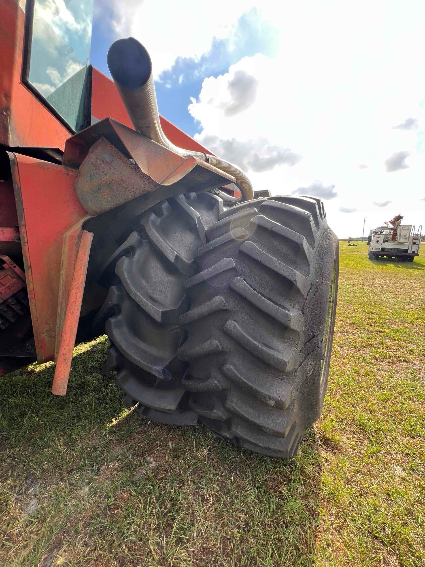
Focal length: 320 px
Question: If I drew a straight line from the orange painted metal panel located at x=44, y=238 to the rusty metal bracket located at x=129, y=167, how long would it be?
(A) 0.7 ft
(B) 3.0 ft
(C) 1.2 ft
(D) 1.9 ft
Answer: (D) 1.9 ft

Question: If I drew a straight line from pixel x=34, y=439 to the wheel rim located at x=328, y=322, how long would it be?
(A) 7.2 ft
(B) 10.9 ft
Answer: (A) 7.2 ft

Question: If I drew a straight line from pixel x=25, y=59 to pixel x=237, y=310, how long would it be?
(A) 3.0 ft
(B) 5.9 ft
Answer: (B) 5.9 ft

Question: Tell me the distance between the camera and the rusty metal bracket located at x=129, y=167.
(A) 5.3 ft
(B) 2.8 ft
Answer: (A) 5.3 ft

